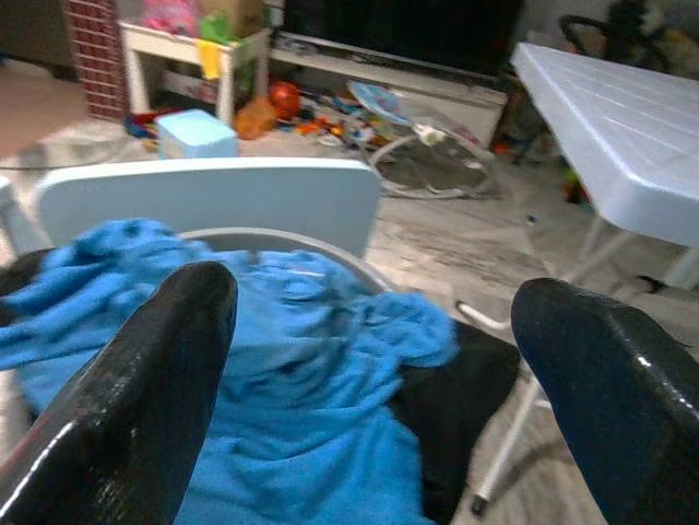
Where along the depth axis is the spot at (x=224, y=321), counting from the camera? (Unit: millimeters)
95 millimeters or so.
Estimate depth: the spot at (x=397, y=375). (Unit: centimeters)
I'd say 34.1 centimeters.
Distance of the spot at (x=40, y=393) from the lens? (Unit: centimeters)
26.2 centimeters or so.
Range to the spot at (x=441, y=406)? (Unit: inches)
That's 13.0 inches.
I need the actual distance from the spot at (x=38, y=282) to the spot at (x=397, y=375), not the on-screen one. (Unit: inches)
My estimate is 9.9 inches.
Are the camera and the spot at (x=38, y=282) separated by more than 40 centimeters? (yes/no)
No
